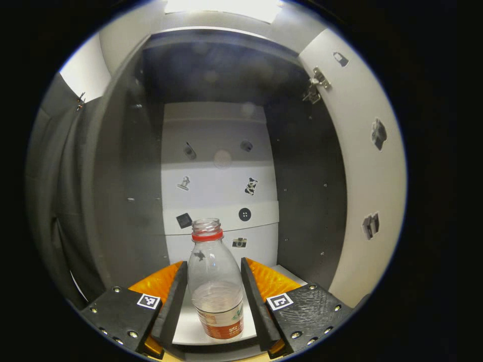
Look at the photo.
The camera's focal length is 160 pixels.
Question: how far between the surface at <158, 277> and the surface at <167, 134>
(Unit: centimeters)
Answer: roughly 42.3 cm

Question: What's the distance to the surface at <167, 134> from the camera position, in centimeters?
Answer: Roughly 40.6 cm from the viewpoint.

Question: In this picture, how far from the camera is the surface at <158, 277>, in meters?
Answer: The depth is 0.096 m.

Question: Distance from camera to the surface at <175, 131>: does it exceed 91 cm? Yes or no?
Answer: No

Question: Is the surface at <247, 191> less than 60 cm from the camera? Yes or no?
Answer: Yes

